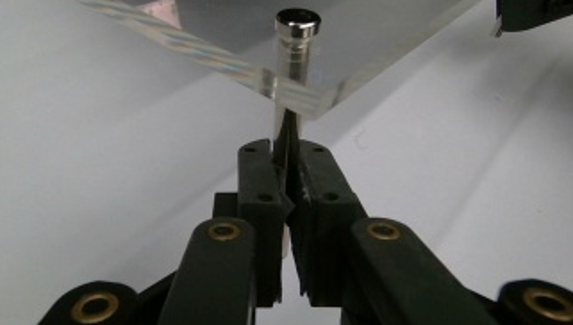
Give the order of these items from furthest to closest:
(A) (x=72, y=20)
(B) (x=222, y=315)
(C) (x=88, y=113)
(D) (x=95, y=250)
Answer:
(A) (x=72, y=20)
(C) (x=88, y=113)
(D) (x=95, y=250)
(B) (x=222, y=315)

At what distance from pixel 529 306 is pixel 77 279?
0.437 ft

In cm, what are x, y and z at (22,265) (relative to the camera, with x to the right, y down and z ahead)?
(-9.4, 3.7, 12.8)

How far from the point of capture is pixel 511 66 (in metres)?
0.297

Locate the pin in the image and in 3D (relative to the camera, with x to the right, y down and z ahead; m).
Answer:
(297,27), at (0.002, -0.029, 0.084)

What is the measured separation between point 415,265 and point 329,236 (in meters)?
0.019

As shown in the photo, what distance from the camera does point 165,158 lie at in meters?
0.169

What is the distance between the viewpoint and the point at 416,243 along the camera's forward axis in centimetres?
7.3

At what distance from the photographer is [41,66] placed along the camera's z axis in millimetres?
179

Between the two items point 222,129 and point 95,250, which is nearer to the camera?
point 95,250

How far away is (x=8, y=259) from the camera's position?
12.8cm

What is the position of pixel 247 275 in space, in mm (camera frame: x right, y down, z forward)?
(-6, 19, 62)

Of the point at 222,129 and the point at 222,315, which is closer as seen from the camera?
the point at 222,315

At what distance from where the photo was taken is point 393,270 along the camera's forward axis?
65 mm

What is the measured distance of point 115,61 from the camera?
0.633 ft

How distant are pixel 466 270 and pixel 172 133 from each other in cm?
14.9

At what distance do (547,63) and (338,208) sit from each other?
0.311 metres

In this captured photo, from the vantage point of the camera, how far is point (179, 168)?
168 mm
